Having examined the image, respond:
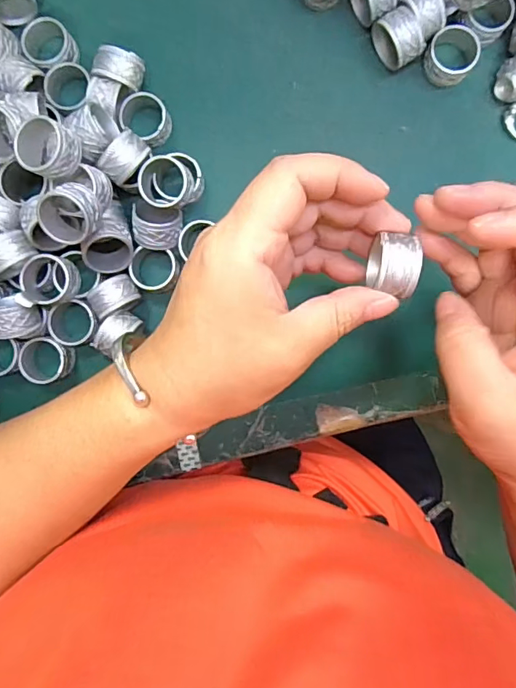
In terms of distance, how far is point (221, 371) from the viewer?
0.599 ft

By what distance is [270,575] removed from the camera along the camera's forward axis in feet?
0.702

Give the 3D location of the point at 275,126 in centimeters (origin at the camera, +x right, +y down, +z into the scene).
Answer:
(1.1, -13.2, 28.8)

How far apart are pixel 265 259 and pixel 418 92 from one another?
18.0cm

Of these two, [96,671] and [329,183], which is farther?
[329,183]

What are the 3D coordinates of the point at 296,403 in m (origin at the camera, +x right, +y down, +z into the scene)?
(0.024, 0.036, 0.297)

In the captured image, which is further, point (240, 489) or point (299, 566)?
point (240, 489)

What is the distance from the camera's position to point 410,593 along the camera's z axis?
8.36 inches

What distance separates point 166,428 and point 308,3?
0.256m

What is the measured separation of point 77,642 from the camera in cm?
16.5

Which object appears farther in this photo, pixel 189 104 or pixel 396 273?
pixel 189 104

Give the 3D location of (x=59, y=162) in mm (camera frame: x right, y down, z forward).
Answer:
(-97, -89, 234)

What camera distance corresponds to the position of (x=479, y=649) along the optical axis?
0.621ft

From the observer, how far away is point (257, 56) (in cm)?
28.4

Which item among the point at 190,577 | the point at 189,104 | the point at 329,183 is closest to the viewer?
the point at 329,183

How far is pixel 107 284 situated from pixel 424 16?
0.227 m

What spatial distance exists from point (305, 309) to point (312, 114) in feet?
0.507

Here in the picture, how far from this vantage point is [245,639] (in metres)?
0.187

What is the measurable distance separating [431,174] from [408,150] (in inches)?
0.80

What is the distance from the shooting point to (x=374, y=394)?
0.969ft

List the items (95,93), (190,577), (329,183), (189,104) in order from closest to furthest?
(329,183) < (190,577) < (95,93) < (189,104)

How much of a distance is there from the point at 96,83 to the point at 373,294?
19.3 centimetres

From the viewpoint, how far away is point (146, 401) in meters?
0.194
